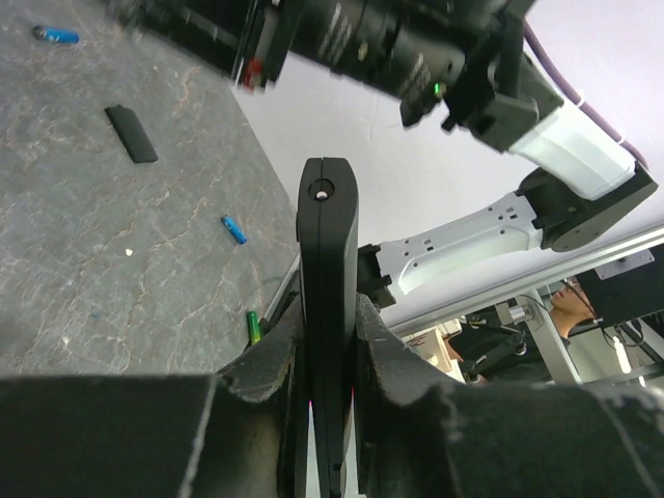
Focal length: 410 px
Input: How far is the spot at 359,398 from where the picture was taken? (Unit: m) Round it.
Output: Maybe 0.09m.
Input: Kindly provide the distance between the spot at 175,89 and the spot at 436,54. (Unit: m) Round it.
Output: ~0.40m
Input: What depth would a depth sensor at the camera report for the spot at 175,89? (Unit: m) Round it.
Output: It's about 0.53m away.
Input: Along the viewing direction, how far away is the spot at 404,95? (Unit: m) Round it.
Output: Around 0.26m.
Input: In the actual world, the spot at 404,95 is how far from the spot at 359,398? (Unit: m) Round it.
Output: Around 0.22m.
